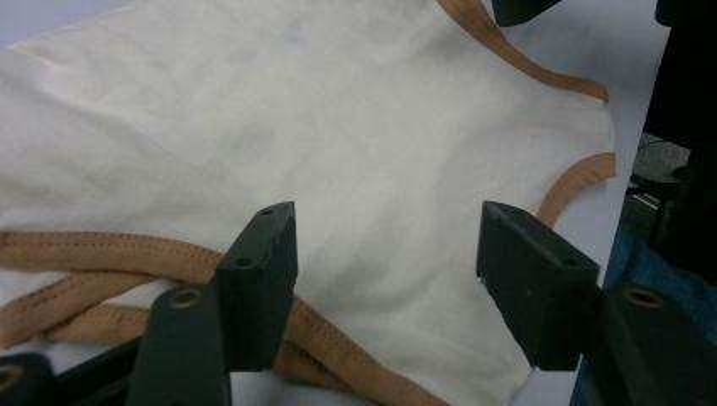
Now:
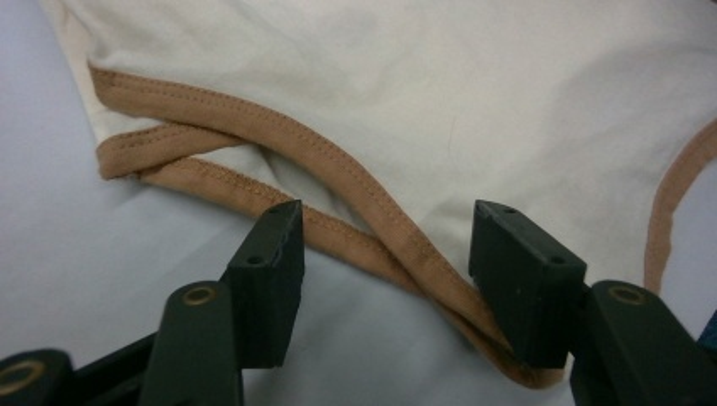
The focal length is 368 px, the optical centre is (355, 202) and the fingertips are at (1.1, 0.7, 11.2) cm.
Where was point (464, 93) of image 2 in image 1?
[360, 189]
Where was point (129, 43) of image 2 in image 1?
[22, 201]
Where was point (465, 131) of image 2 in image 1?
[366, 224]
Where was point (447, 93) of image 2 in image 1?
[345, 192]
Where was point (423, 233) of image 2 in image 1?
[341, 331]
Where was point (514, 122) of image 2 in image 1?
[406, 208]
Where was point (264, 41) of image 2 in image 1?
[167, 175]
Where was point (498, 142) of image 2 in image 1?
[395, 229]
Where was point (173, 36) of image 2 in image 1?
[71, 186]
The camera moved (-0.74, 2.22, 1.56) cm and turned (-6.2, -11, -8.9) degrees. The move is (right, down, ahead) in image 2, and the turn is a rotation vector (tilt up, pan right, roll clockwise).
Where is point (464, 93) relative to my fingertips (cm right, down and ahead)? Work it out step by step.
Match in image 1: (360, 189)
Lens distortion: small
With the camera's turn undone = (360, 189) rotated by (6.2, 11, 8.9) degrees = (437, 155)
Parallax in y = 155 - 93 = 62 px
Pixels from centre = 155 - 202 = -47 px
Depth = (focal length × move down - pixels from centre × move ahead) / parallax = (368 × 2.22 - (-47) × 1.56) / 62 = (816.96 - (-73.32)) / 62 = 890.28 / 62 = 14.4 cm
Right of the camera = (x - centre x) × depth / focal length = (464 - 355) × 14.4 / 368 = 4.3 cm
Down from the camera = (y - centre y) × depth / focal length = (93 - 202) × 14.4 / 368 = -4.3 cm
From the fingertips = (right, down, depth) - fingertips = (4.3, -4.3, 14.4) - (1.1, 0.7, 11.2) = (3.2, -5.0, 3.2) cm
Would closing now pinch that exact spot? no
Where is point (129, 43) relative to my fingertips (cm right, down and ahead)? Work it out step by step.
Match in image 1: (22, 201)
Lens distortion: small
With the camera's turn undone = (22, 201) rotated by (6.2, 11, 8.9) degrees = (136, 124)
Parallax in y = 124 - 43 = 81 px
Pixels from centre = 124 - 202 = -78 px
Depth = (focal length × move down - pixels from centre × move ahead) / parallax = (368 × 2.22 - (-78) × 1.56) / 81 = (816.96 - (-121.68)) / 81 = 938.64 / 81 = 11.6 cm
Right of the camera = (x - centre x) × depth / focal length = (129 - 355) × 11.6 / 368 = -7.1 cm
Down from the camera = (y - centre y) × depth / focal length = (43 - 202) × 11.6 / 368 = -5.0 cm
From the fingertips = (right, down, depth) - fingertips = (-7.1, -5.0, 11.6) - (1.1, 0.7, 11.2) = (-8.2, -5.7, 0.4) cm
Would closing now pinch that exact spot? no
